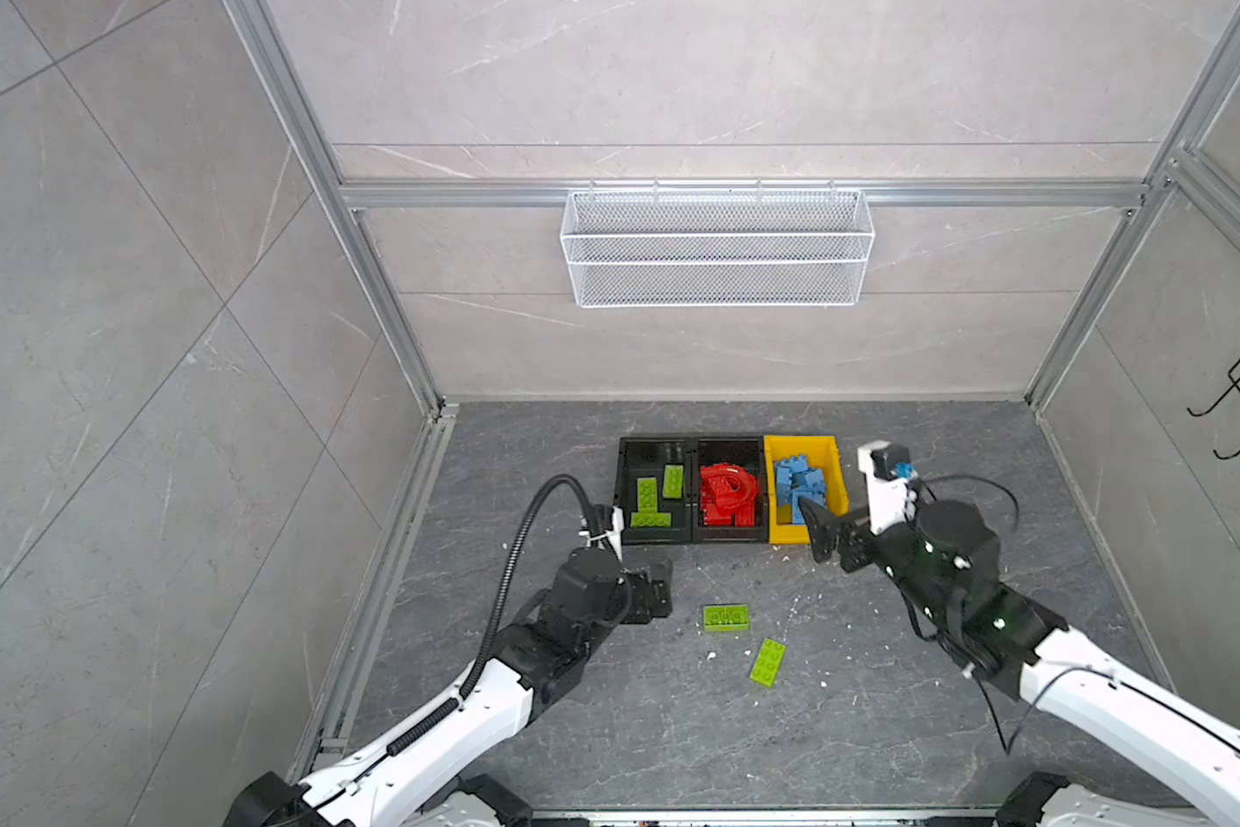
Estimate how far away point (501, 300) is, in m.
1.096
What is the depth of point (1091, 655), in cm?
52.9
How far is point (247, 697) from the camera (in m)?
0.786
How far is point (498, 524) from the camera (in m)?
1.058
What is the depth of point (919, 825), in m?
0.779
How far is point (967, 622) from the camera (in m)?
0.580
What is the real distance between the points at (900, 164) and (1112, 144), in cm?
29.7
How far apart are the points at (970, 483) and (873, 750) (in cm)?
50.5
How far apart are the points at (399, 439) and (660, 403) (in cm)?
48.9
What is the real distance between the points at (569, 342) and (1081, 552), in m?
0.941
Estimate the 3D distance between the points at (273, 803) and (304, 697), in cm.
57.1
